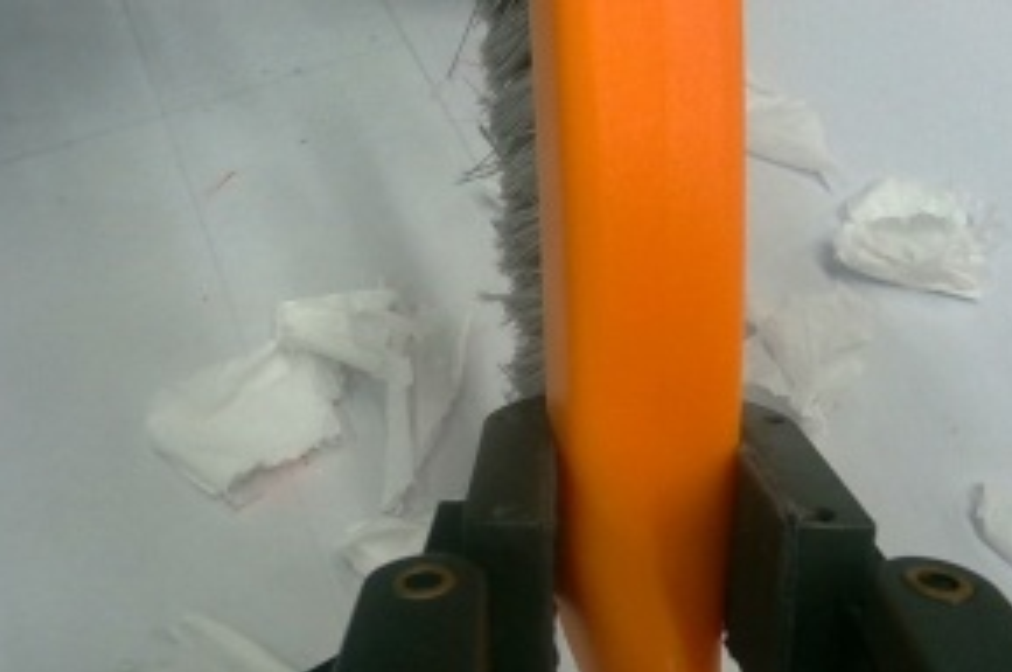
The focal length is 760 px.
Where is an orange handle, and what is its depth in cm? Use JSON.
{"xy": [635, 61], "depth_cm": 8.0}
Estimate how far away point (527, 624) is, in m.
0.078
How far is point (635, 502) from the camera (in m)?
0.090
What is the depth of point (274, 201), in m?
0.254
